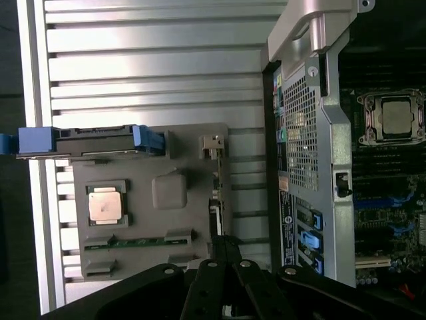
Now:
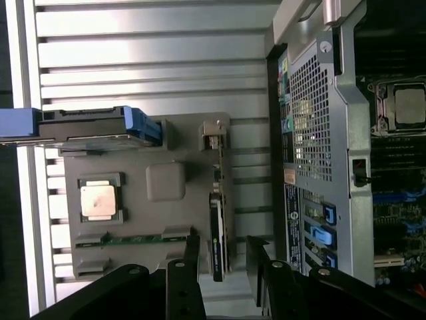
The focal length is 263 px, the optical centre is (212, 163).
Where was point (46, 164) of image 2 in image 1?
[56, 171]
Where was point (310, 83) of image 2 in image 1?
[301, 100]
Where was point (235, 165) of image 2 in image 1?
[234, 172]
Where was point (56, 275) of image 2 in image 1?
[65, 275]
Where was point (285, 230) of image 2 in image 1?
[279, 233]
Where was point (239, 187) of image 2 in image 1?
[237, 193]
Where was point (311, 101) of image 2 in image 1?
[302, 117]
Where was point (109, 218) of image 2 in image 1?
[115, 222]
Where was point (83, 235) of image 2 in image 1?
[91, 238]
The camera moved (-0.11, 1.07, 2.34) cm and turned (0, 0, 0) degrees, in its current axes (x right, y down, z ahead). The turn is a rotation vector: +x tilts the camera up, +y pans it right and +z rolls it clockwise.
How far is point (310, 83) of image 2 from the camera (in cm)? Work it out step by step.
Same point in image 1: (301, 100)
Lens distortion: small
Corrected for the turn = (301, 100) rotated by (0, 0, 0) degrees = (301, 100)
Disparity in y = 100 − 83 = 17 px
Pixels from centre = 100 − 163 = -63 px
Depth = (focal length × move down − pixels from centre × move ahead) ÷ disparity = (263 × 1.07 − (-63) × 2.34) ÷ 17 = (281.41 − (-147.42)) ÷ 17 = 428.83 ÷ 17 = 25.2 cm
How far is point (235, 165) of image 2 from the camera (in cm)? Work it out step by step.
Same point in image 1: (234, 172)
Lens distortion: small
Corrected for the turn = (234, 172) rotated by (0, 0, 0) degrees = (234, 172)
Disparity in y = 172 − 165 = 7 px, too small to triangulate
Depth ≈ 35.4 cm
